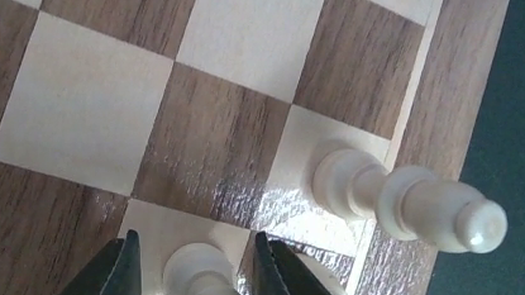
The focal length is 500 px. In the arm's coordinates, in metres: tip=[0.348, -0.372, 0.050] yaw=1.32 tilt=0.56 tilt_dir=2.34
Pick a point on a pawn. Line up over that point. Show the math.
Pawn: at (197, 275)
Spot straight below the gripper: (198, 266)
Offset right in the picture: about 0.001 m
Offset up in the picture: about -0.004 m
Picture right, in the arm's axes = (cos(yaw), sin(yaw)) = (cos(1.32), sin(1.32)) = (0.248, 0.969)
Picture up, in the arm's axes = (-sin(yaw), cos(yaw)) = (-0.969, 0.248)
Move = offset right * picture right + offset up * picture up = 0.001 * (0.248, 0.969) + (-0.004) * (-0.969, 0.248) = (0.004, 0.000) m
Goal = tip + move = (0.348, -0.372) + (0.004, 0.000) = (0.352, -0.372) m
Length of the move = sqrt(0.004^2 + 0.000^2) = 0.004 m
Lined up before the move (within 0.02 m)? 0.004 < 0.02, so yes
